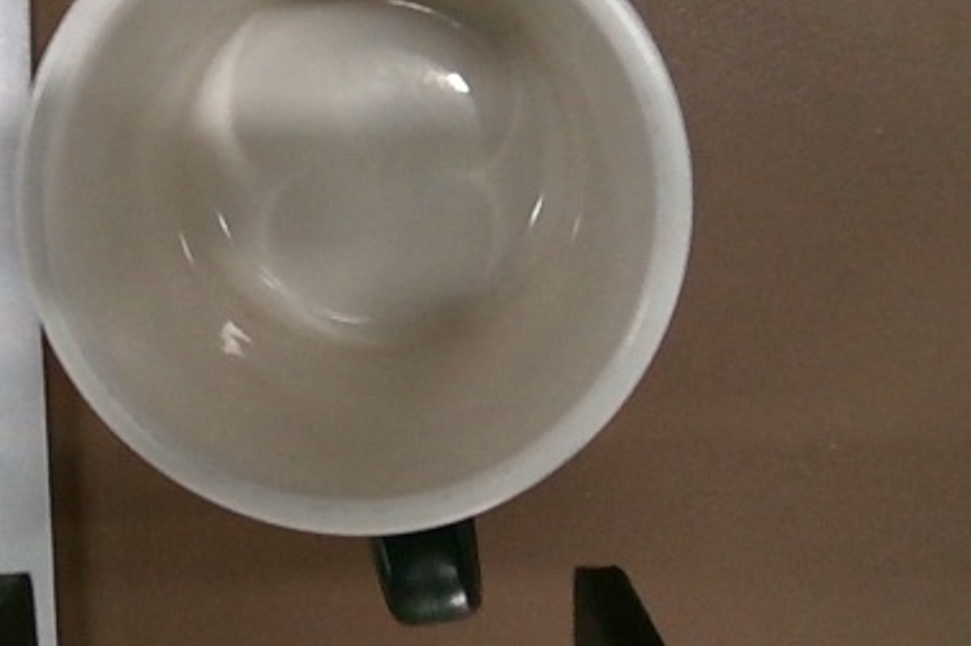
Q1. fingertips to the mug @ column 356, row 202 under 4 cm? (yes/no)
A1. No.

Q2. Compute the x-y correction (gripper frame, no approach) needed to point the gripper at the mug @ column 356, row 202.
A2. 0.8 cm to the right, 5.9 cm up.

